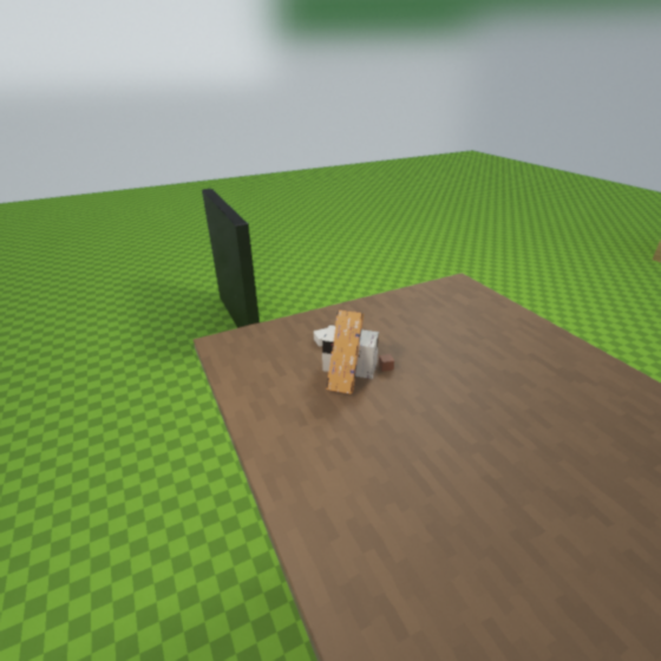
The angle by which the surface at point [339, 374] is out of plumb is 34 deg.
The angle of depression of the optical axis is 32 deg.
